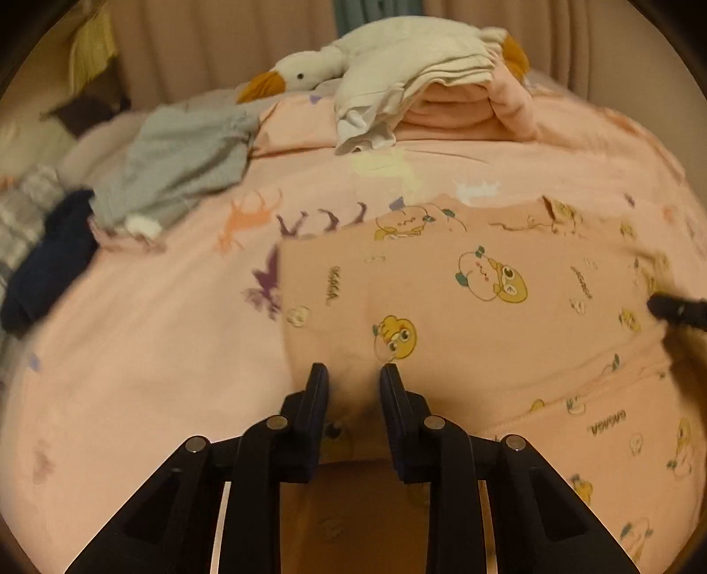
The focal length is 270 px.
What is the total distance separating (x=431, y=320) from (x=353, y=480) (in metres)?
0.092

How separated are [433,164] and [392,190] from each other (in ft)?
0.223

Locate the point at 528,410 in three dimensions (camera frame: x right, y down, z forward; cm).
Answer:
(8.8, 5.4, 10.8)

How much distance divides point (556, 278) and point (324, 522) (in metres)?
0.203

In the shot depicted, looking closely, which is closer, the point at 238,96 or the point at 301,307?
the point at 301,307

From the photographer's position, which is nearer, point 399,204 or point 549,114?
point 399,204

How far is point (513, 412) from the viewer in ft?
0.359

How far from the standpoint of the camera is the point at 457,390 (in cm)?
12.1

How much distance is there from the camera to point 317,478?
0.339 ft

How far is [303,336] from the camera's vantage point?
152 mm

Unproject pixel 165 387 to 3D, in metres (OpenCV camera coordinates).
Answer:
(-0.120, 0.054, 0.140)

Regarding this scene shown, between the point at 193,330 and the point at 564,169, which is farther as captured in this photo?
the point at 564,169

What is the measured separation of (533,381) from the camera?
0.383 ft

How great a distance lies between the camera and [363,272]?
0.573 feet

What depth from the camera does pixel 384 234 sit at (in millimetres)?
195

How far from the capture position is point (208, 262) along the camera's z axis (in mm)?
209

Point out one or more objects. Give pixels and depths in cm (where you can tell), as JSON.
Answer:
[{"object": "dark navy garment", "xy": [48, 269]}, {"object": "pink bedsheet", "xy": [145, 353], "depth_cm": 15.7}, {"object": "grey garment", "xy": [177, 163], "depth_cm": 28.6}, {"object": "plush goose", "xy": [318, 66]}]

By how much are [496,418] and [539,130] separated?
0.436 meters
